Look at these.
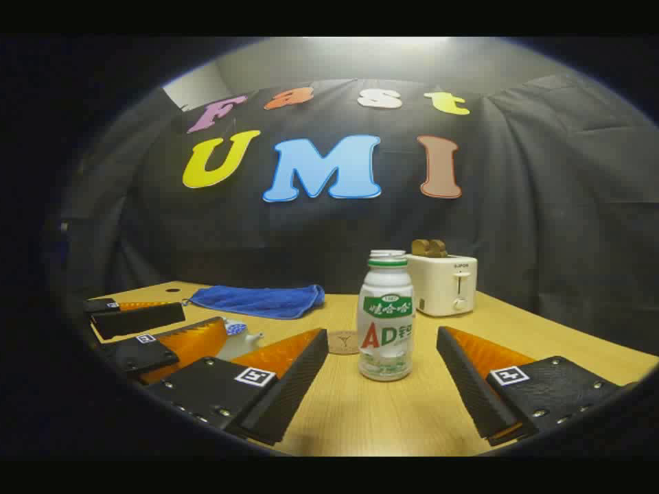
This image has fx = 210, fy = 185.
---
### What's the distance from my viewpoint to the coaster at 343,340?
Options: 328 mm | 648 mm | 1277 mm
328 mm

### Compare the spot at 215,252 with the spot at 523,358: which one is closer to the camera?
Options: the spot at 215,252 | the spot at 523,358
the spot at 523,358

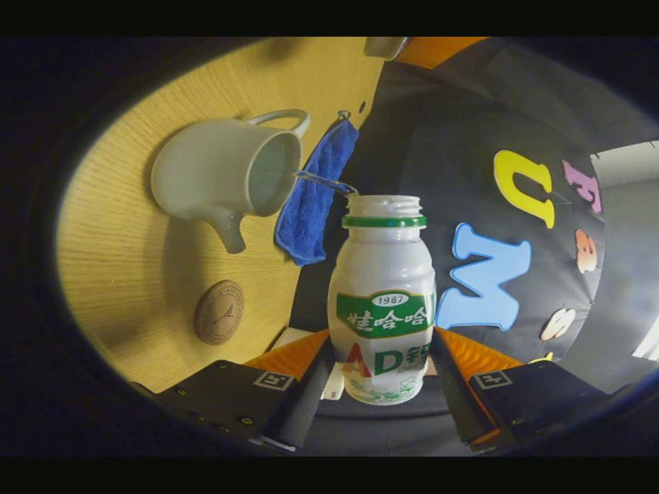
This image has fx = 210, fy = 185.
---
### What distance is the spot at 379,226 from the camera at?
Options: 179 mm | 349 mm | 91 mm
91 mm

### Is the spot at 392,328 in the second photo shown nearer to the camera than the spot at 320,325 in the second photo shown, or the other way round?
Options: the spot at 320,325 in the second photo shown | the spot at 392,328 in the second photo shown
the spot at 392,328 in the second photo shown

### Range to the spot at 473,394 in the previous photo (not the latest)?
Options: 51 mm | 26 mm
51 mm

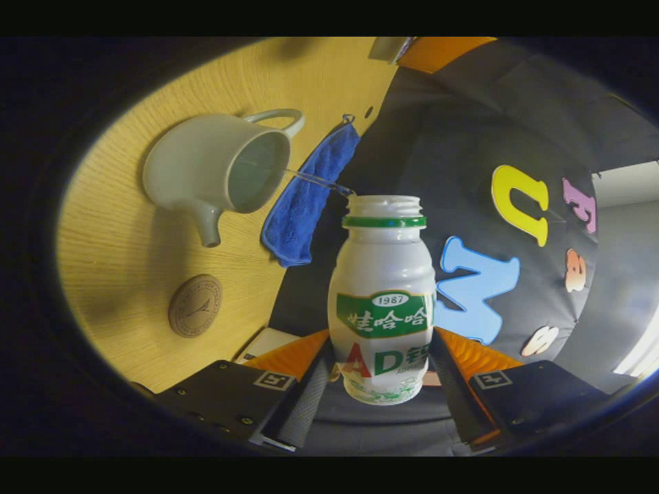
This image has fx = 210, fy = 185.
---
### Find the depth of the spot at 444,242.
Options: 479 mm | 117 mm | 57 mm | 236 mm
479 mm

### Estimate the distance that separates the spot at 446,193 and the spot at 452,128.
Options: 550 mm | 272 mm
272 mm

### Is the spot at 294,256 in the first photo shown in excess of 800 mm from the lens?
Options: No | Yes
No

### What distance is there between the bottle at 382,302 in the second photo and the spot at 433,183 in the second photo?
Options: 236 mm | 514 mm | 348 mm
514 mm

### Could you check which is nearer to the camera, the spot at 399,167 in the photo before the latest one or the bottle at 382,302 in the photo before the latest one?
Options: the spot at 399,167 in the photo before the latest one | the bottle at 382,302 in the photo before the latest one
the bottle at 382,302 in the photo before the latest one

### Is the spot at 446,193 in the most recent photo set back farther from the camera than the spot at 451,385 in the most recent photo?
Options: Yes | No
Yes

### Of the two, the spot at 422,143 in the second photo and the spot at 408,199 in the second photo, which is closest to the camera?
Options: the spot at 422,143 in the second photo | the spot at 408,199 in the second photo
the spot at 408,199 in the second photo

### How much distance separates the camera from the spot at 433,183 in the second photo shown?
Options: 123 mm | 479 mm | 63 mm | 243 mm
479 mm

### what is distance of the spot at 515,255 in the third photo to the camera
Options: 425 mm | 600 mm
425 mm

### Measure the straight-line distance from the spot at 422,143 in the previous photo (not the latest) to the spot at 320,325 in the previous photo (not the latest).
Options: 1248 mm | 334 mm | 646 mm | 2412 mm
646 mm

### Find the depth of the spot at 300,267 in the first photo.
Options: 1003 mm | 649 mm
649 mm

